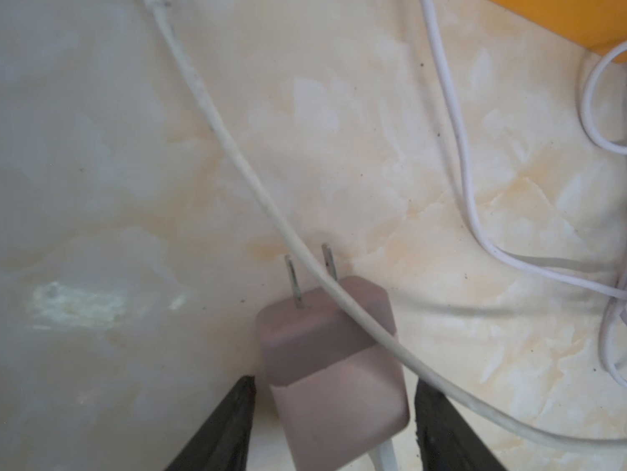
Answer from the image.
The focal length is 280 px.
How far does the yellow block located at (597, 18) sit to either side of the jaws in meters?
right by 0.121 m

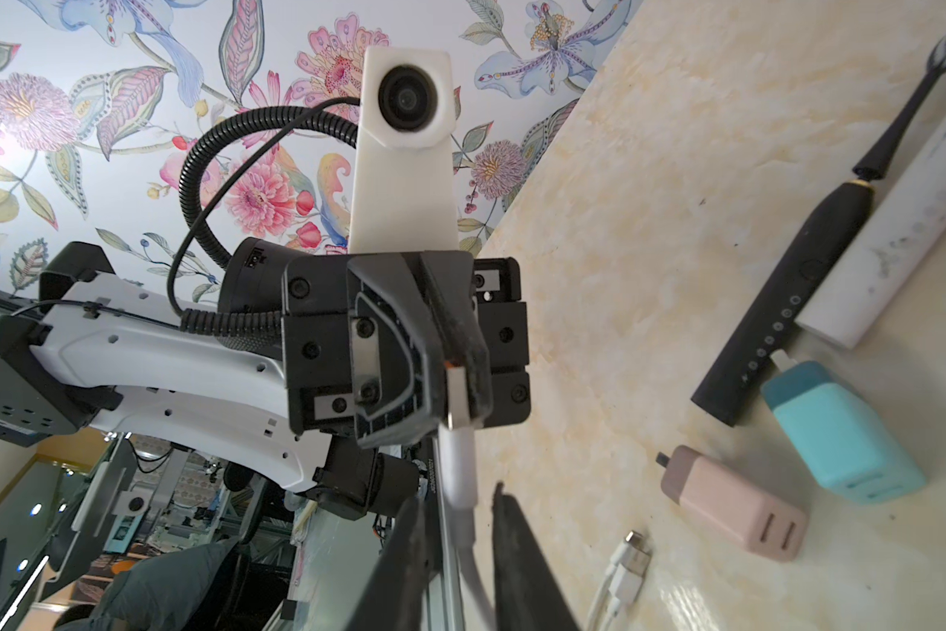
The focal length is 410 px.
How far does the black toothbrush located at (832, 225) sit to either side of the jaws in meters?
right by 0.190 m

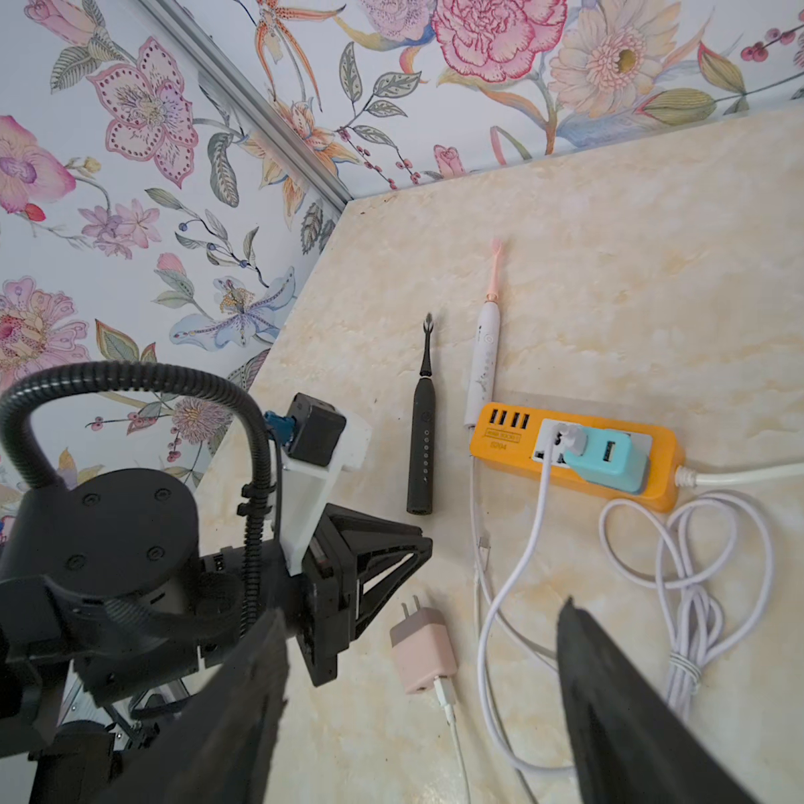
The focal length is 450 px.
How far does the orange power strip located at (508, 442) sit to either side of the jaws in meters?
right by 0.067 m

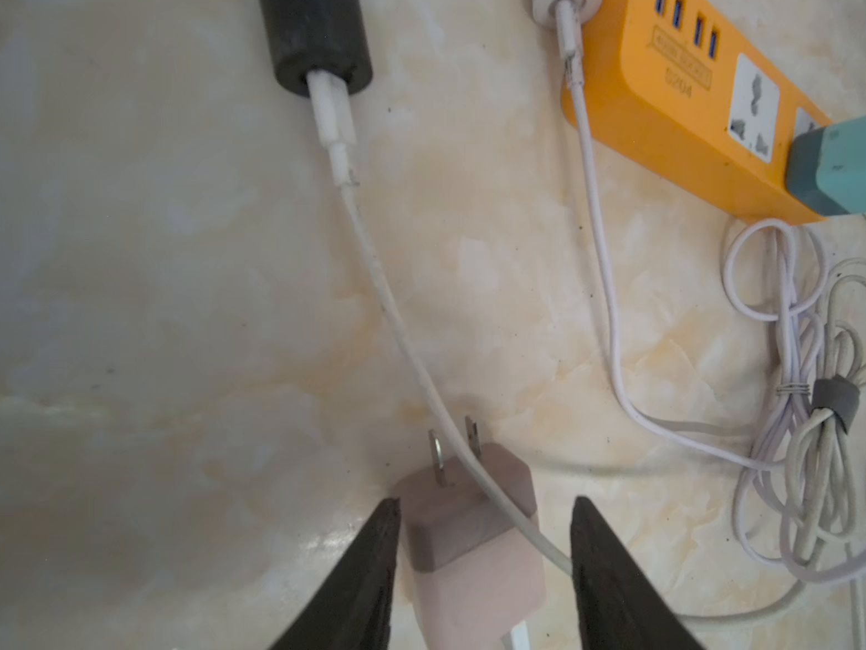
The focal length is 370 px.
How far does the orange power strip located at (693, 105) sit to either side of the jaws in meters?
right by 0.077 m

